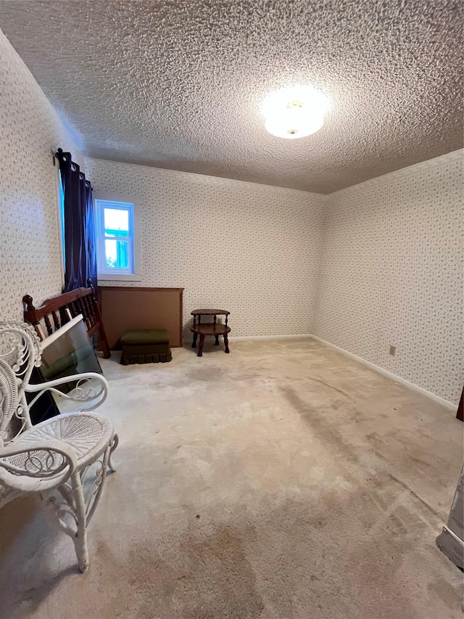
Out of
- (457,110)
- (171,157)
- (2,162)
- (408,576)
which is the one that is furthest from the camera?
(171,157)

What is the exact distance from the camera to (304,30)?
131cm

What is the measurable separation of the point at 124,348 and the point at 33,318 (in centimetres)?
149

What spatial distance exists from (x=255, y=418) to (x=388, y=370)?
6.61ft

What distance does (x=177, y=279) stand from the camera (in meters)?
3.92

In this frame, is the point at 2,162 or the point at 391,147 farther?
the point at 391,147

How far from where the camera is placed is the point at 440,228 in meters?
2.65

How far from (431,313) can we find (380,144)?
178cm

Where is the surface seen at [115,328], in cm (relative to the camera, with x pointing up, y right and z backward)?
(-27, -165, -365)

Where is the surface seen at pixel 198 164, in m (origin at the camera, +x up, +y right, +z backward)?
(1.85, -0.43, -3.27)

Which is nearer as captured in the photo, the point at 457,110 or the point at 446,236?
the point at 457,110

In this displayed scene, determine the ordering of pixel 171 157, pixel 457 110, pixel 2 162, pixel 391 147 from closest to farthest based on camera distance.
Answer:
pixel 2 162
pixel 457 110
pixel 391 147
pixel 171 157

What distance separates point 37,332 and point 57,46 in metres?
1.81

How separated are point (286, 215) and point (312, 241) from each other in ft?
2.11

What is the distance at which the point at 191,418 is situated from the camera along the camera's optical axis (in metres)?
2.17

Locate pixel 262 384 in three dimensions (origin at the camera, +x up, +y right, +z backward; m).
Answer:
(-0.82, 0.34, -2.84)

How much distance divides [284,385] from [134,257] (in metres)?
2.66

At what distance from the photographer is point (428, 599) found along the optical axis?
41.8 inches

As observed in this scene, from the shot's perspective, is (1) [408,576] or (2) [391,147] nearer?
(1) [408,576]

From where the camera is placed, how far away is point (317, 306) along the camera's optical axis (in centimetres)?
465

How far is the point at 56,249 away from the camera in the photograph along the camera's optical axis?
236 cm

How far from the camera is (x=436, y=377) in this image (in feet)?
8.76

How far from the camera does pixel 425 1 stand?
114 cm
